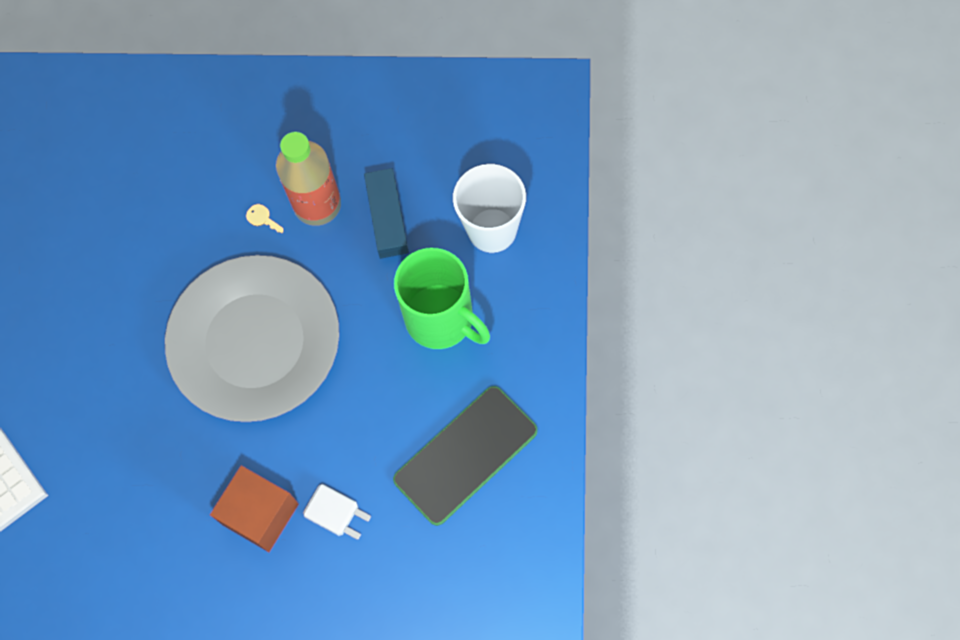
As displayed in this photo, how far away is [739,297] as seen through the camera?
2.27m

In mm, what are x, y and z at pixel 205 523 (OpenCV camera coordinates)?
(-298, 221, 1443)

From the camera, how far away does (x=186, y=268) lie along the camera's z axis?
1543 millimetres

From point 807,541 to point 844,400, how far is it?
0.25 m

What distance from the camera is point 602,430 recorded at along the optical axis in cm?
220.2

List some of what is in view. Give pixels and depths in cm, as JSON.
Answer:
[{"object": "key", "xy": [261, 217], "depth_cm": 155.7}, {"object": "bottle", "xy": [308, 180], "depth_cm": 144.9}]

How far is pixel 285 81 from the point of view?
63.73 inches

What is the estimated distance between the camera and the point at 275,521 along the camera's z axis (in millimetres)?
1392

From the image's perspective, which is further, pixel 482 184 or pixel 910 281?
pixel 910 281

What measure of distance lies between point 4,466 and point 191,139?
0.44 meters

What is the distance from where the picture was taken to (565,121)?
1584mm

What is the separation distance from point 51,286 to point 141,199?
145mm

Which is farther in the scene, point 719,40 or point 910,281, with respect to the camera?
point 719,40

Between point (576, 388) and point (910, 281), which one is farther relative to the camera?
point (910, 281)

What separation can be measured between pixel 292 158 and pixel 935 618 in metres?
1.29

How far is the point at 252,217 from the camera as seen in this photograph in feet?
5.11

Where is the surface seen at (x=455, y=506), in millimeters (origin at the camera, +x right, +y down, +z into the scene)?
(-26, 200, 1428)

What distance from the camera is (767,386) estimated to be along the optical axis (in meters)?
2.21
